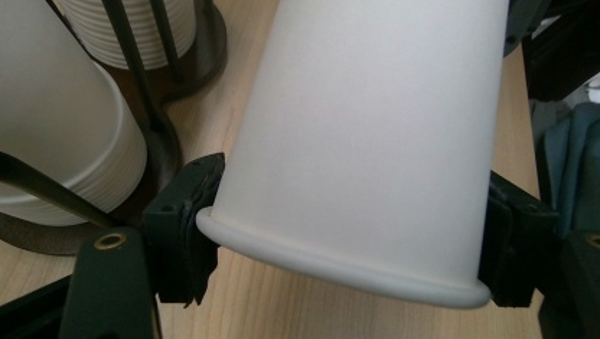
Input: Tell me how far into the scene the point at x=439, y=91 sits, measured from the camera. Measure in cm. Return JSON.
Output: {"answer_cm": 6.1}
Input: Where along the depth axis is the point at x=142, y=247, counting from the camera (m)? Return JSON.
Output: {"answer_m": 0.061}
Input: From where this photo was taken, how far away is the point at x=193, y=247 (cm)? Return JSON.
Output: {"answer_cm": 7.1}
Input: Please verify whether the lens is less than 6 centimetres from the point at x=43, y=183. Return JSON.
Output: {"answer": false}
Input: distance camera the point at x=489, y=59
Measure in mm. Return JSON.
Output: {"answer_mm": 67}
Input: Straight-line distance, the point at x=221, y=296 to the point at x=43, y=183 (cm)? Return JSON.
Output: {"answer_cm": 11.6}
